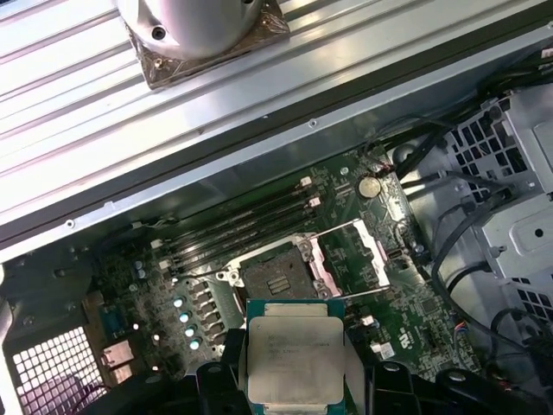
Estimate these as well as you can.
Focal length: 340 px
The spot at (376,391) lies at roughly 100 mm from the camera.
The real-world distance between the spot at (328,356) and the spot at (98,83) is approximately 364 mm.
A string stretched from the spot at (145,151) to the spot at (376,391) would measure 328 mm.
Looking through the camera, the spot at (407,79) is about 180 mm away.
